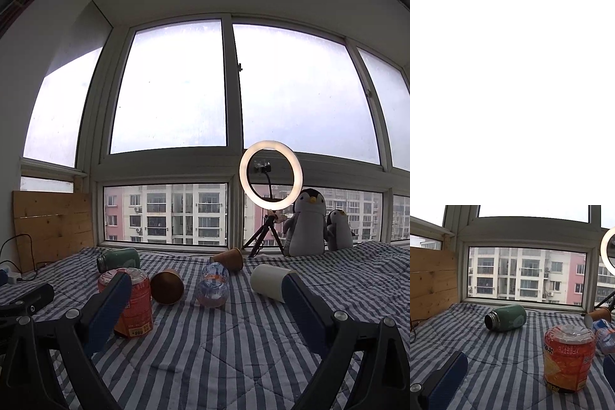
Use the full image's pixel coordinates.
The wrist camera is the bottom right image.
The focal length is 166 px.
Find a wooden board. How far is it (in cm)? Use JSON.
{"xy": [422, 284], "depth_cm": 51.7}
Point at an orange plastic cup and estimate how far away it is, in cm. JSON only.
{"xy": [569, 358], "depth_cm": 22.7}
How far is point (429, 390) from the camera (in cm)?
6.2
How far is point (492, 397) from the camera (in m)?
0.220
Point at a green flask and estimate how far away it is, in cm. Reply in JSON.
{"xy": [506, 321], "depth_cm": 48.1}
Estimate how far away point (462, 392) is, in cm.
21.9
